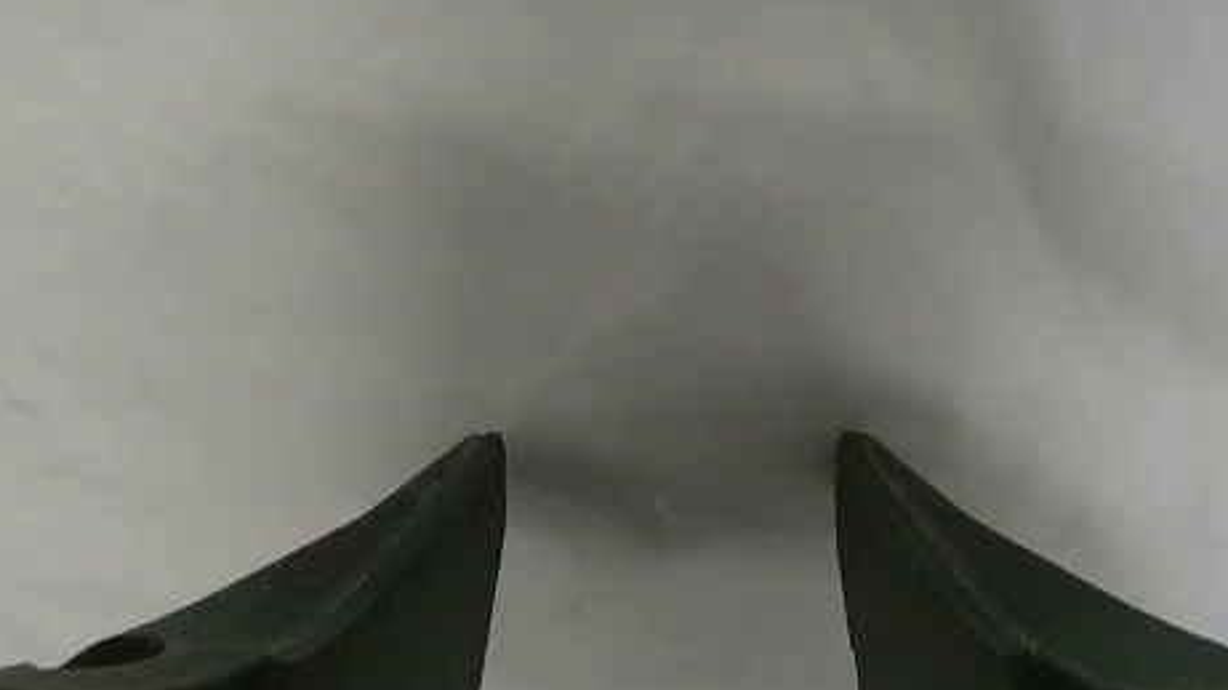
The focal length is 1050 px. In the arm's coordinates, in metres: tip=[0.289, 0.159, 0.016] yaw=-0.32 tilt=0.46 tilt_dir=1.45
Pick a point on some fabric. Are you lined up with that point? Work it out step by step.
Fabric: pixel (667, 81)
Where the gripper would land: (670, 449)
Gap right in the image ≈ 0.000 m
Gap up in the image ≈ 0.054 m
Image right, in the arm's axes = (cos(yaw), sin(yaw)) = (cos(-0.32), sin(-0.32)) = (0.949, -0.315)
Image up, in the arm's axes = (-sin(yaw), cos(yaw)) = (0.315, 0.949)
Move = gap right × image right + gap up × image up = 0.000 × (0.949, -0.315) + 0.054 × (0.315, 0.949) = (0.017, 0.051) m
Goal = tip + move = (0.289, 0.159) + (0.017, 0.051) = (0.306, 0.210) m
Length of the move = √(0.017² + 0.051²) = 0.054 m
Lined up (within 0.02 m)? 0.054 ≥ 0.02, so no
